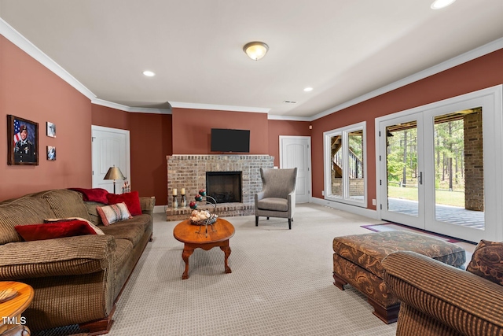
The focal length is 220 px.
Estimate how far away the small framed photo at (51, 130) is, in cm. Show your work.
Edges: (50, 122), (51, 137)
Actual size ≈ 21.2 cm
Size in the image = √((51 - 50)² + (137 - 122)²) = 15 px
Distance = focal length × actual size / size in the image = 220 × 21.2 / 15 = 310.9 cm
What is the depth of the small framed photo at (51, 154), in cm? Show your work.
Edges: (51, 145), (51, 160)
Actual size ≈ 20.8 cm
Size in the image = 160 - 145 = 15 px
Distance = focal length × actual size / size in the image = 220 × 20.8 / 15 = 305.1 cm
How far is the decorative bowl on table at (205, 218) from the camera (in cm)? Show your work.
Edges: (189, 216), (218, 217)
Actual size ≈ 33.2 cm
Size in the image = √((218 - 189)² + (217 - 216)²) = 29 px
Distance = focal length × actual size / size in the image = 220 × 33.2 / 29 = 251.9 cm
